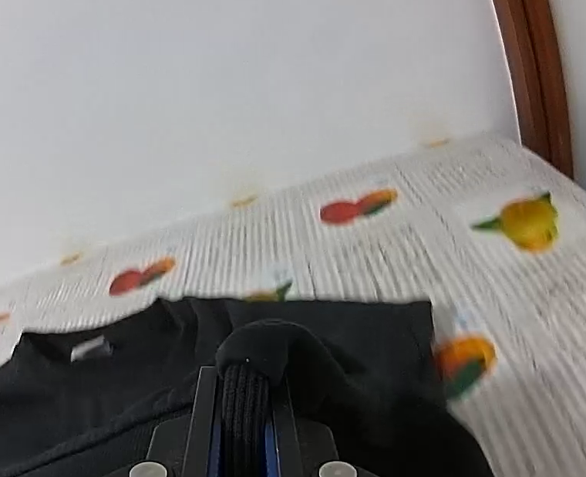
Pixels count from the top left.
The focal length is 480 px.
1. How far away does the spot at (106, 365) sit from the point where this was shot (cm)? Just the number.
36.5
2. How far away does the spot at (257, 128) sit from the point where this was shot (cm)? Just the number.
55.1
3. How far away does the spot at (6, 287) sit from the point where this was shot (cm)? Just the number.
59.9
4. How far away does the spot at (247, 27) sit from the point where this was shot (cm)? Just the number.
49.5
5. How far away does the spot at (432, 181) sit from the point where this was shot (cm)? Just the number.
48.2
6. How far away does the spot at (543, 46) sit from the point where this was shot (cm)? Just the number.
46.9
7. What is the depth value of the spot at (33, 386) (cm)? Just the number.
35.9
